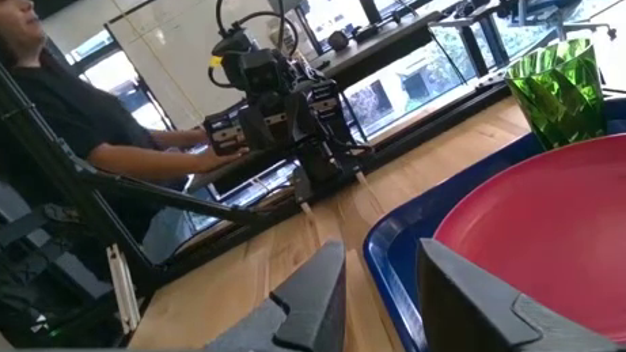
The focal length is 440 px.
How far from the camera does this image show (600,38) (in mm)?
3163

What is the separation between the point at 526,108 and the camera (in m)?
0.457

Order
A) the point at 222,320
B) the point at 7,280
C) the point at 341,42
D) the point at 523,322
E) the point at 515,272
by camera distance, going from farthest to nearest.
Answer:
the point at 341,42
the point at 7,280
the point at 222,320
the point at 515,272
the point at 523,322

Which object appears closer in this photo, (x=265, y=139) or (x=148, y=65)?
(x=265, y=139)

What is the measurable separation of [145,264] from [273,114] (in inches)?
15.18

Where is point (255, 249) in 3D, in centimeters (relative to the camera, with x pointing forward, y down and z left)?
(72.9, 12.0, 9.1)

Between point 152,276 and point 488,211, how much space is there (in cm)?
60.9

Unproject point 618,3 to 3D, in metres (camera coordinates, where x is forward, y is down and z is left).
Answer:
(3.289, -1.361, -2.409)

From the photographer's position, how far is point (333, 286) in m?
0.078

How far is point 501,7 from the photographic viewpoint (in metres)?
2.171

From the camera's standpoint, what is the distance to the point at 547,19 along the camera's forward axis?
3351 mm

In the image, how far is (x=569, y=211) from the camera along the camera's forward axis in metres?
0.380

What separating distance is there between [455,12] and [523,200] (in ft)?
7.880

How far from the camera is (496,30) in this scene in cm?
338.9

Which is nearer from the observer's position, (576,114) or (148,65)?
(576,114)

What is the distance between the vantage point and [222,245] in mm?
796

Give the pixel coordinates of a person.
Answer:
[75, 108]

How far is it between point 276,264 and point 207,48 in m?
2.894
